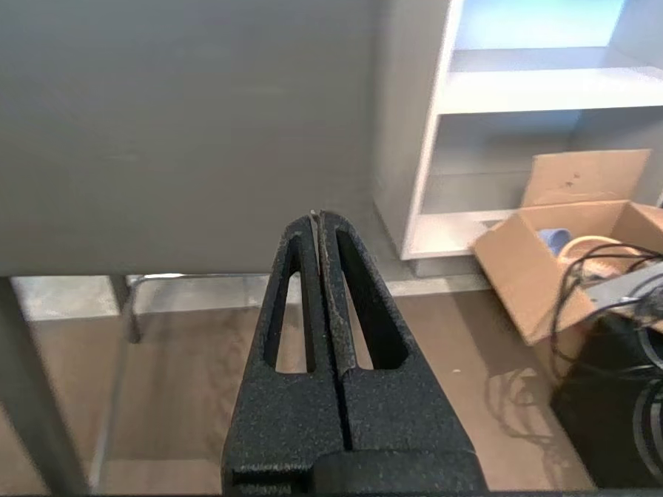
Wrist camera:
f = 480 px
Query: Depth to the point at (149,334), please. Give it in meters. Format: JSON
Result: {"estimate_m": 1.001}
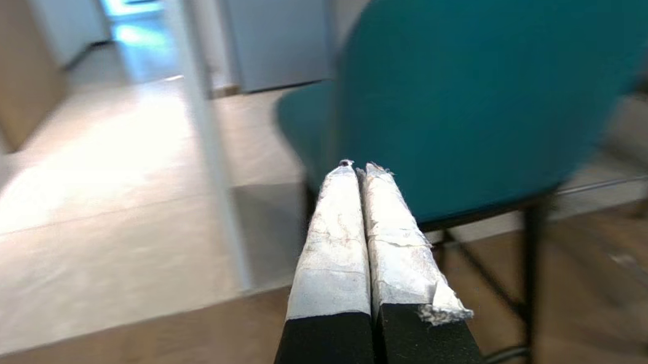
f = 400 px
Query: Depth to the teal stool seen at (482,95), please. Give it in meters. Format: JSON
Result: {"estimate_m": 0.373}
